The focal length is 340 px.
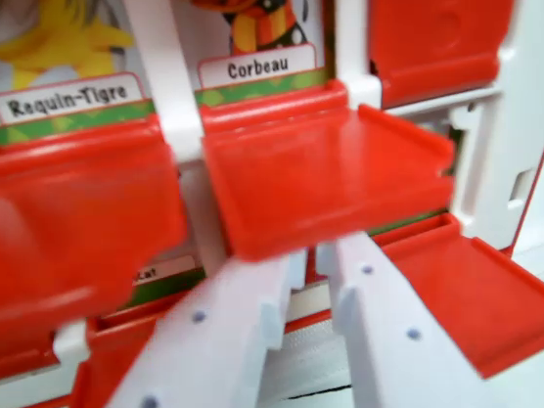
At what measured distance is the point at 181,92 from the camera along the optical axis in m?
0.053

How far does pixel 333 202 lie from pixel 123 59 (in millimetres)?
43

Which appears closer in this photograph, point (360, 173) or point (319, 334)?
point (360, 173)

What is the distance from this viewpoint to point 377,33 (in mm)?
56

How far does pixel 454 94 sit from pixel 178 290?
0.240 ft

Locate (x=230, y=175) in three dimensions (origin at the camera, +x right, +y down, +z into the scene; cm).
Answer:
(-0.5, -0.3, 4.0)

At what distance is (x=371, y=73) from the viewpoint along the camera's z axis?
0.199 ft

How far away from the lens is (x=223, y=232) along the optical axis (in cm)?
7.0

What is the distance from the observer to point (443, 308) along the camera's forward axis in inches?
2.75

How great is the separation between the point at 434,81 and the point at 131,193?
5.6cm

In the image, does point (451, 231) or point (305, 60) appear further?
point (451, 231)

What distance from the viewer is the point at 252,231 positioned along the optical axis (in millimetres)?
29

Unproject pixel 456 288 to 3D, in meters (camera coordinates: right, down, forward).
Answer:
(0.040, 0.018, 0.074)

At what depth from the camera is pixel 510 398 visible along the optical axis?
0.112m

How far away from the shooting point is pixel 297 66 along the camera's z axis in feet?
0.201

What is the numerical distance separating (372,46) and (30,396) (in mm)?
98

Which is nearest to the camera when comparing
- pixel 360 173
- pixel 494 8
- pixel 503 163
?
pixel 360 173

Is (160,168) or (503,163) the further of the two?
(503,163)

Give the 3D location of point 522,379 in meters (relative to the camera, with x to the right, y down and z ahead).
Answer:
(0.083, 0.058, 0.114)

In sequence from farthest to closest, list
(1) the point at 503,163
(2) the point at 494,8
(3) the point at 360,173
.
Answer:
1. (1) the point at 503,163
2. (2) the point at 494,8
3. (3) the point at 360,173

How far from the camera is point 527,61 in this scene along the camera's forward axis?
65mm

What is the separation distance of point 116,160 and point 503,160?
0.082 metres
